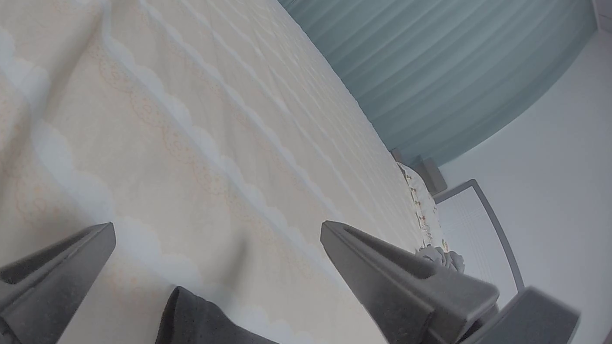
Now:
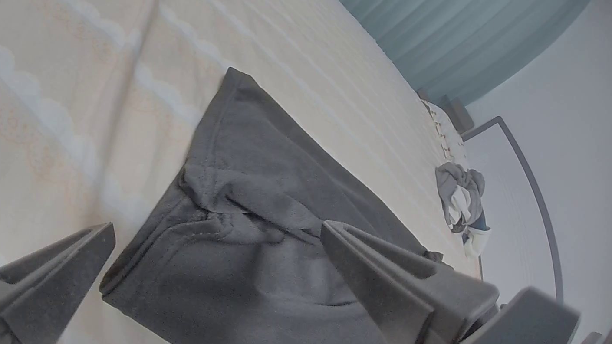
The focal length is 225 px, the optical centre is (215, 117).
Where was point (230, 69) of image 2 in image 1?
[179, 286]
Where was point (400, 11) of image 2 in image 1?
[385, 70]
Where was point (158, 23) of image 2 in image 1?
[23, 194]
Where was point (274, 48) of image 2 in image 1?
[265, 181]
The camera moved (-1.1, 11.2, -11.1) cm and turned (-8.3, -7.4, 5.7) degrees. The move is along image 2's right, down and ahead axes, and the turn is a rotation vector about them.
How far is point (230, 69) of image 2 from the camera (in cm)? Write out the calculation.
In image 1: (179, 286)
Lens distortion: too large to triangulate
Estimated depth: about 21.2 cm
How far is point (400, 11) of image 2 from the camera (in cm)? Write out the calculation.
In image 1: (385, 70)
Lens distortion: too large to triangulate
Estimated depth: about 114.8 cm
